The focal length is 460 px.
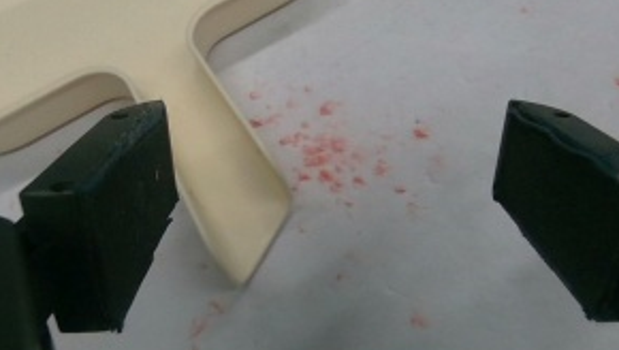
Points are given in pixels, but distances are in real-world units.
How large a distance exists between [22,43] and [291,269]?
0.145 metres

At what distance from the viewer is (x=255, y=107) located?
0.162 meters

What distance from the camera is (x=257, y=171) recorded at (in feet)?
0.497

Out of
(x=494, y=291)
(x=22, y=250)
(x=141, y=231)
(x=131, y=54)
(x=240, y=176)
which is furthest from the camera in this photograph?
(x=131, y=54)

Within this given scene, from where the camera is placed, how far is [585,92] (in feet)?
0.496

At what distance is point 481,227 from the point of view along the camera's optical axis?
0.137 meters

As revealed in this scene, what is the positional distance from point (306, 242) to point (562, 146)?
0.078m

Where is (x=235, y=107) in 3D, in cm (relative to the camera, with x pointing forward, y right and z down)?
(16.1, -2.6, -2.3)

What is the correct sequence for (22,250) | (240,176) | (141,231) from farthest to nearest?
1. (240,176)
2. (141,231)
3. (22,250)

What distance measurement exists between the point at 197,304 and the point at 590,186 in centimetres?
10.5

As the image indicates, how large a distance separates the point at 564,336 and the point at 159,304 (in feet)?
0.371

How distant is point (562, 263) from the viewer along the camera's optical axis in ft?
0.287

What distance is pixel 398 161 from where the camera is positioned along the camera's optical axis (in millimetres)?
148

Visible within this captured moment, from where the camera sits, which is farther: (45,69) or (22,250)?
(45,69)

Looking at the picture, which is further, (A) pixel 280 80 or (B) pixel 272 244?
(A) pixel 280 80

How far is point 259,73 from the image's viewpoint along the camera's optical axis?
16.8 cm

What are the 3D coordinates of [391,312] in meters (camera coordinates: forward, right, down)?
(0.130, 0.023, 0.038)

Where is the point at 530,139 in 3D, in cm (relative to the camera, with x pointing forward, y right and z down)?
(9.4, 4.5, -0.7)

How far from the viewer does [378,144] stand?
15.1 cm

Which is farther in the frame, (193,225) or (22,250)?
(193,225)

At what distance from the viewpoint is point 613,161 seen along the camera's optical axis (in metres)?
0.077

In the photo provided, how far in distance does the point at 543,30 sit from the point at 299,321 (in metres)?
0.130

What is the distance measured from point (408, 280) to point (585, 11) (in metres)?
0.119
